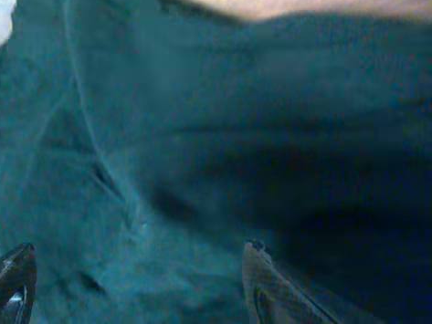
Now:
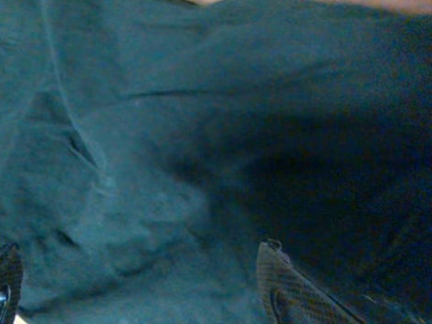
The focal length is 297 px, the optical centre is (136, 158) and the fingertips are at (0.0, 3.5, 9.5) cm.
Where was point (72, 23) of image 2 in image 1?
[98, 41]
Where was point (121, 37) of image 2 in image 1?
[154, 59]
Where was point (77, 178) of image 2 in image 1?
[103, 214]
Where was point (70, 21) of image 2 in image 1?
[96, 39]
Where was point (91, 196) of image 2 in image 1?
[122, 240]
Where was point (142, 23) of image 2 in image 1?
[177, 43]
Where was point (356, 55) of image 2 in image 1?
out of view
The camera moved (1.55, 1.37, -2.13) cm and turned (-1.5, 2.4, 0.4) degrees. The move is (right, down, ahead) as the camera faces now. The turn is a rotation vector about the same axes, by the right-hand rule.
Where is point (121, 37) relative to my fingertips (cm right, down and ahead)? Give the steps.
Same point in image 1: (154, 59)
Lens distortion: small
With the camera's turn undone = (154, 59) rotated by (1.5, -2.4, -0.4) degrees = (141, 50)
Parallax in x = 141 - 121 = 20 px
Pixels from centre = 141 - 136 = 5 px
Depth = (focal length * move right - pixels from centre * move ahead) / parallax = (297 * 1.55 - 5 * (-2.13)) / 20 = (460.35 - (-10.65)) / 20 = 471 / 20 = 23.6 cm
Right of the camera = (x - centre x) * depth / focal length = (121 - 136) * 23.6 / 297 = -1.2 cm
Down from the camera = (y - centre y) * depth / focal length = (37 - 158) * 23.6 / 297 = -9.6 cm
From the fingertips = (right, down, depth) - fingertips = (-1.2, -9.6, 23.6) - (0.0, 3.5, 9.5) = (-1.2, -13.1, 14.1) cm
Between the fingers? no
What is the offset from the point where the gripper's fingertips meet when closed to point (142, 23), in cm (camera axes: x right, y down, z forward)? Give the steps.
Same point in image 1: (177, 43)
Lens distortion: small
With the camera's turn undone = (177, 43) rotated by (1.5, -2.4, -0.4) degrees = (164, 34)
Parallax in x = 164 - 142 = 22 px
Pixels from centre = 164 - 136 = 28 px
Depth = (focal length * move right - pixels from centre * move ahead) / parallax = (297 * 1.55 - 28 * (-2.13)) / 22 = (460.35 - (-59.64)) / 22 = 519.99 / 22 = 23.6 cm
Right of the camera = (x - centre x) * depth / focal length = (142 - 136) * 23.6 / 297 = 0.5 cm
Down from the camera = (y - centre y) * depth / focal length = (23 - 158) * 23.6 / 297 = -10.7 cm
From the fingertips = (right, down, depth) - fingertips = (0.5, -10.7, 23.6) - (0.0, 3.5, 9.5) = (0.5, -14.2, 14.1) cm
Between the fingers? no
